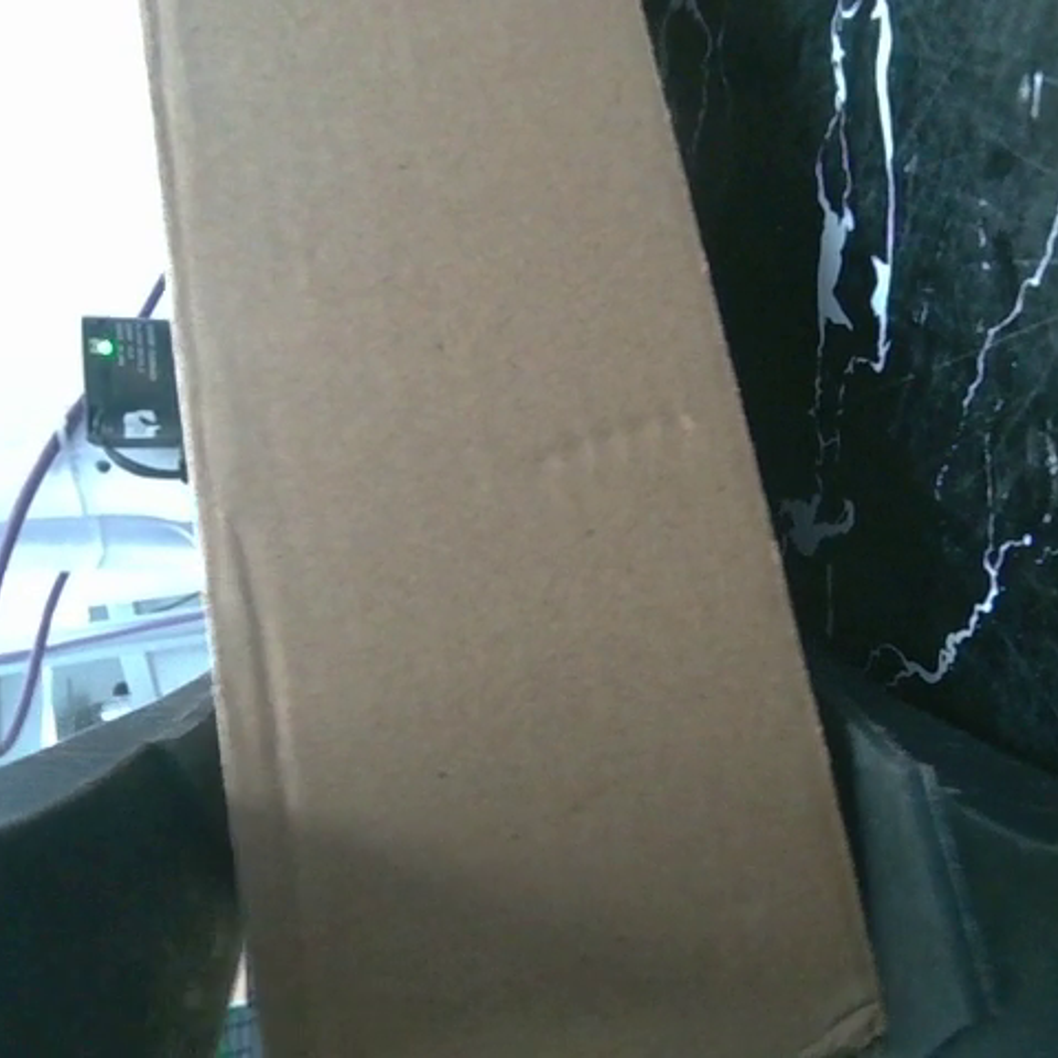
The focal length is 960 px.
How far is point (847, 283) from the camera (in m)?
0.13
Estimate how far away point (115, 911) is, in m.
0.10
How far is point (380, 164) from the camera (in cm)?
9.9
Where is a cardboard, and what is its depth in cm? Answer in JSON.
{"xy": [543, 869], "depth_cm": 8.8}
